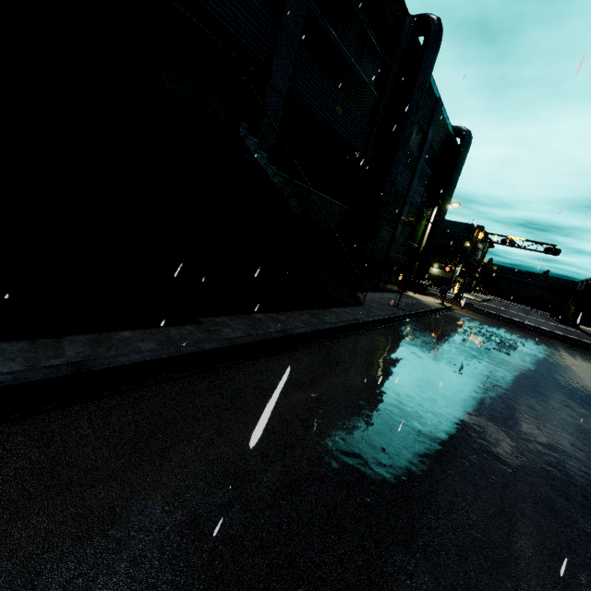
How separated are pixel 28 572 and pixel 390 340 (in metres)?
11.3

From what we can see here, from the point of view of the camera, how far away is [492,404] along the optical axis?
8219 millimetres

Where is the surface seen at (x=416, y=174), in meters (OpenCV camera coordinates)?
(9.40, -9.40, 22.88)

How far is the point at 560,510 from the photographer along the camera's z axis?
15.3ft

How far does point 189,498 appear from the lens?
128 inches

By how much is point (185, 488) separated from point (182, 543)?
0.61 meters

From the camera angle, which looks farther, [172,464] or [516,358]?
[516,358]

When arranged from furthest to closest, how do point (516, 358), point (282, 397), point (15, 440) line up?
1. point (516, 358)
2. point (282, 397)
3. point (15, 440)

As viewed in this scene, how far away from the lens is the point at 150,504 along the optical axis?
307 cm

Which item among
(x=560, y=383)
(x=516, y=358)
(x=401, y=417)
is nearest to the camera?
(x=401, y=417)

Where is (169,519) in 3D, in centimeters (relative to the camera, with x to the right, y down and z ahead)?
(-127, 225, 297)

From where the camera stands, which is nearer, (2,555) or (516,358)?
(2,555)

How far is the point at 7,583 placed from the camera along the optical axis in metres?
2.22

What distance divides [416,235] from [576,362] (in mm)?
15215

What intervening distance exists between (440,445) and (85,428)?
5787 millimetres

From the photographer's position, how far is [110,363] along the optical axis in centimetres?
479

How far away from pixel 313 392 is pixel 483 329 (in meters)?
20.8

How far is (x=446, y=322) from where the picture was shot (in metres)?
20.3

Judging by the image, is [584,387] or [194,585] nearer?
[194,585]

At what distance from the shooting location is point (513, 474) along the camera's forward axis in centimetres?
528

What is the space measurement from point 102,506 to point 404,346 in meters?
10.6

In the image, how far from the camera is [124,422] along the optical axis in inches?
159

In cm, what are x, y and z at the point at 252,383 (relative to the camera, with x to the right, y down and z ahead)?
(-86, 176, 591)
